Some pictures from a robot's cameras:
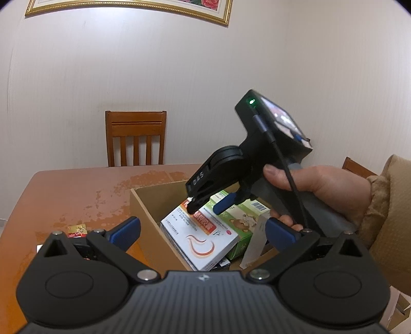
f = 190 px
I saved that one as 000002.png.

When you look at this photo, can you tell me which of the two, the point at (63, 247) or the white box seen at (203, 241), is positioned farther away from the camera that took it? the white box seen at (203, 241)
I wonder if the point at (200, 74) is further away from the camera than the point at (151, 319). yep
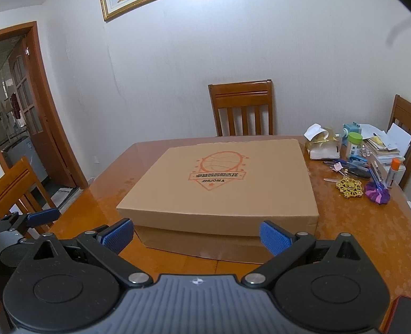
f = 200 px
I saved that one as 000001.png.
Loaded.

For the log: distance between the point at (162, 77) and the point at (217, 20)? 22 in
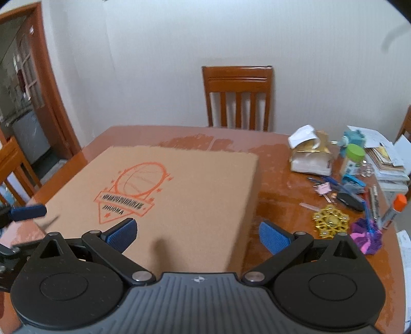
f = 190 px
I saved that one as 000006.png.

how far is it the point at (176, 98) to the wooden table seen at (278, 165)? 39 in
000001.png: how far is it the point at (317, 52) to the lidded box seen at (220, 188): 45 in
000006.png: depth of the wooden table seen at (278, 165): 17 in
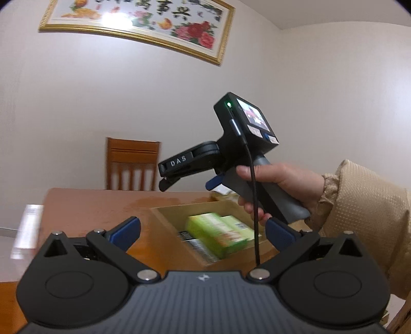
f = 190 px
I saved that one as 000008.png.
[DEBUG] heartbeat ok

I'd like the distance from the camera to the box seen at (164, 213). 17 in
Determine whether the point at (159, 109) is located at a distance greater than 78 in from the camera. nope
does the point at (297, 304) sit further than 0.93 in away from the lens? yep
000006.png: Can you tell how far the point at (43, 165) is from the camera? 85 in
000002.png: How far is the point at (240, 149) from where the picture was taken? 8 in
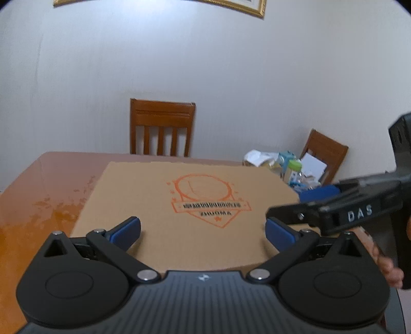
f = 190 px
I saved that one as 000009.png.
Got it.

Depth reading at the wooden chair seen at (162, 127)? 43 in
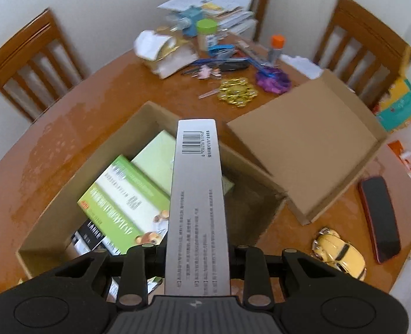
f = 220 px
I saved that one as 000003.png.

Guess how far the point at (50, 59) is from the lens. 27 in
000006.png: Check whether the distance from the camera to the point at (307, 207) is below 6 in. nope
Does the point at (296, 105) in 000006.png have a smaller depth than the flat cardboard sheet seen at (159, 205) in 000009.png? nope
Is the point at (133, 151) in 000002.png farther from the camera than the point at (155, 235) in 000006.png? yep
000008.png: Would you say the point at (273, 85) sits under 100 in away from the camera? yep
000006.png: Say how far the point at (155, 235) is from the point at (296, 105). 43 in
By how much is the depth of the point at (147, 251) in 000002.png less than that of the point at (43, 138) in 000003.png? 4 in
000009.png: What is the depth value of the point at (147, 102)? 39 in
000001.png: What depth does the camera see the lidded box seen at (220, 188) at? 11 in
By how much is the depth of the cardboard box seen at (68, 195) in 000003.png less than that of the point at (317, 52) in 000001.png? 26 in
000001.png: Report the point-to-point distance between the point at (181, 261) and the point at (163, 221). 4 in
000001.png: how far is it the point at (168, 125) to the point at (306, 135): 43 in
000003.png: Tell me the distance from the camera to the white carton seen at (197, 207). 4 in
